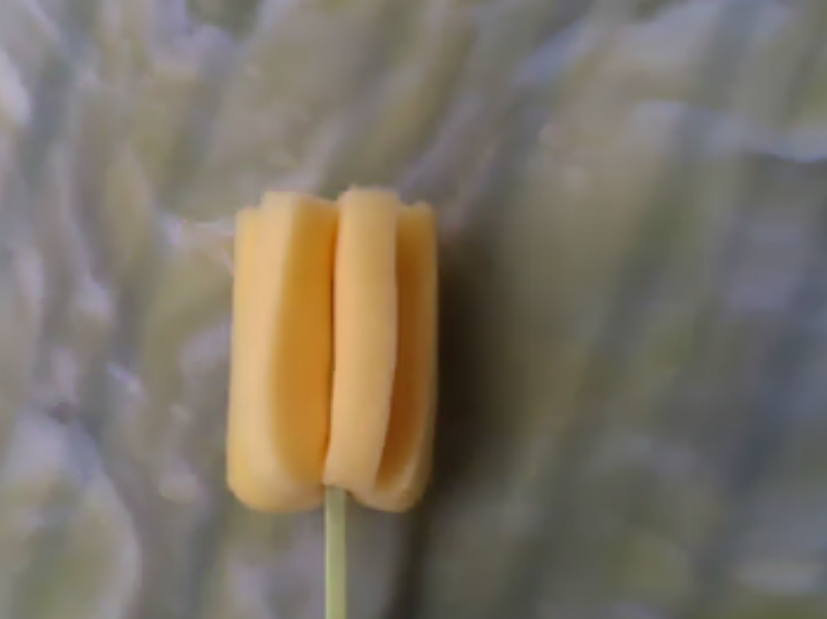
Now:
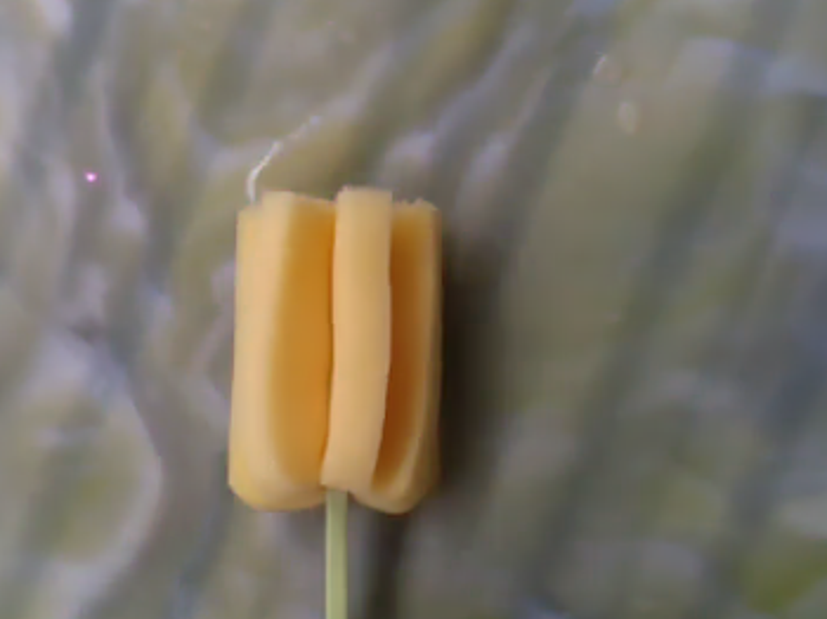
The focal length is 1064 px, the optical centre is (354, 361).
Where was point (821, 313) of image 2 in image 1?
[775, 371]
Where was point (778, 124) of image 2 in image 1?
[726, 184]
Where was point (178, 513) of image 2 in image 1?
[156, 587]
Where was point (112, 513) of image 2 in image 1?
[93, 589]
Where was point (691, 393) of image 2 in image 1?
[649, 454]
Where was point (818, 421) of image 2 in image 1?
[776, 478]
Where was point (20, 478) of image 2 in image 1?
[3, 557]
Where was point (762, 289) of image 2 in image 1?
[715, 349]
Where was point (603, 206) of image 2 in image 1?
[556, 273]
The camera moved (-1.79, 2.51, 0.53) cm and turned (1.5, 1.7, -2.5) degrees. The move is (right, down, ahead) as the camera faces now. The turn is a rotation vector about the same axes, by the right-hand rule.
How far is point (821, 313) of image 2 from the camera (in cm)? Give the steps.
In image 1: (775, 371)
Lens distortion: small
With the camera's turn undone = (775, 371) rotated by (-1.5, -1.7, 2.5) degrees = (738, 416)
Shift in y = 416 - 313 = 103 px
Pixels from centre = 416 - 361 = 55 px
Depth = (focal length * move down - pixels from centre * move ahead) / shift = (1064 * 2.51 - 55 * 0.53) / 103 = (2670.64 - 29.15) / 103 = 2641.49 / 103 = 25.6 cm
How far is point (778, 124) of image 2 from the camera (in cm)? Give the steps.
In image 1: (726, 184)
Lens distortion: small
With the camera's turn undone = (726, 184) rotated by (-1.5, -1.7, 2.5) degrees = (696, 230)
Shift in y = 230 - 124 = 106 px
Pixels from centre = 230 - 361 = -131 px
Depth = (focal length * move down - pixels from centre * move ahead) / shift = (1064 * 2.51 - (-131) * 0.53) / 106 = (2670.64 - (-69.43)) / 106 = 2740.07 / 106 = 25.8 cm
